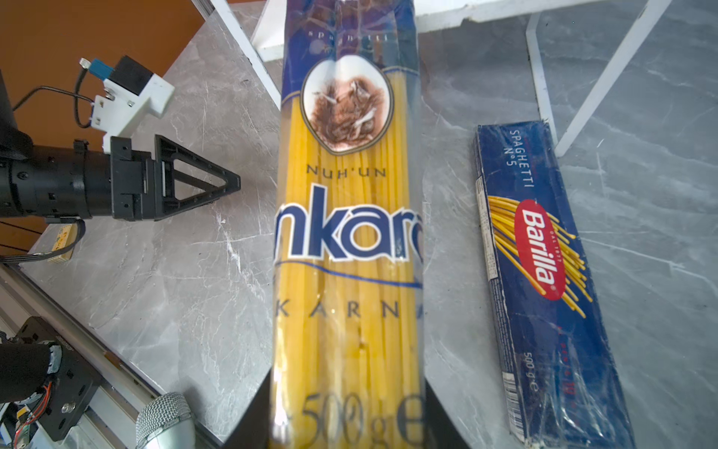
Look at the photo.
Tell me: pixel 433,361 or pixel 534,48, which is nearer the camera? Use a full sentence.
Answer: The nearer to the camera, of pixel 433,361 and pixel 534,48, is pixel 433,361.
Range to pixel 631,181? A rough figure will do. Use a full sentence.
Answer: The z-distance from the camera to pixel 631,181 is 25 cm.
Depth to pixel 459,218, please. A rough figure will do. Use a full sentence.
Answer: The distance between the lens and pixel 459,218 is 28 cm.
